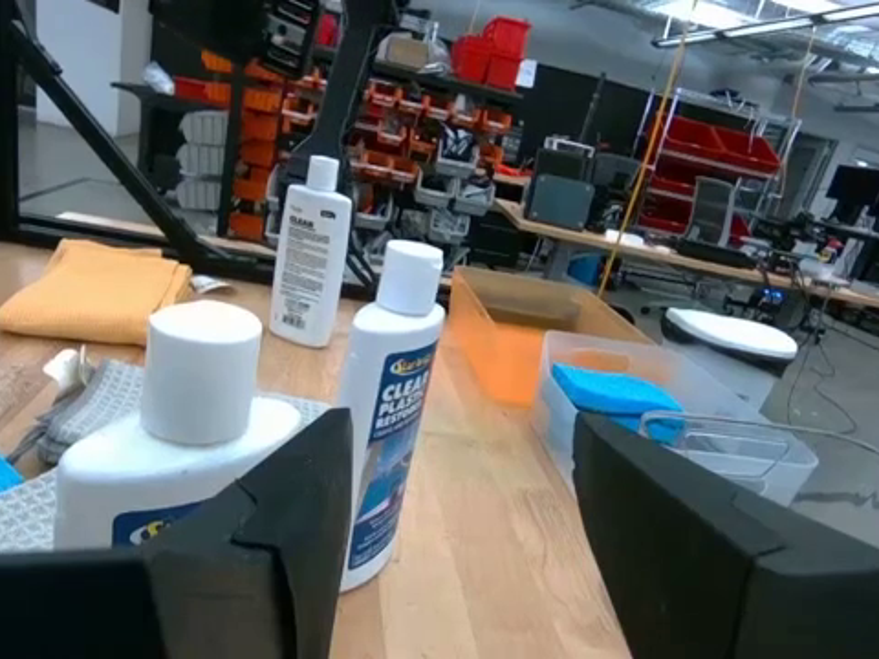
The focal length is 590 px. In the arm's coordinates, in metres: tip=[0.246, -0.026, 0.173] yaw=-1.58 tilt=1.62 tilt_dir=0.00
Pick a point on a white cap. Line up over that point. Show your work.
White cap: at (412, 262)
Going straight down, the gripper lands: below the picture
Gap right in the picture: about -0.010 m
Gap up in the picture: about 0.155 m
Picture right, in the arm's axes = (cos(yaw), sin(yaw)) = (cos(-1.58), sin(-1.58)) = (-0.009, -1.000)
Picture up, in the arm's axes = (-sin(yaw), cos(yaw)) = (1.000, -0.009)
Move = gap right * picture right + gap up * picture up = -0.010 * (-0.009, -1.000) + 0.155 * (1.000, -0.009) = (0.155, 0.009) m
Goal = tip + move = (0.246, -0.026) + (0.155, 0.009) = (0.401, -0.017) m
Distance to move = sqrt(0.155^2 + 0.009^2) = 0.155 m
Lined up before moving (within 0.02 m)? 0.155 >= 0.02, so no
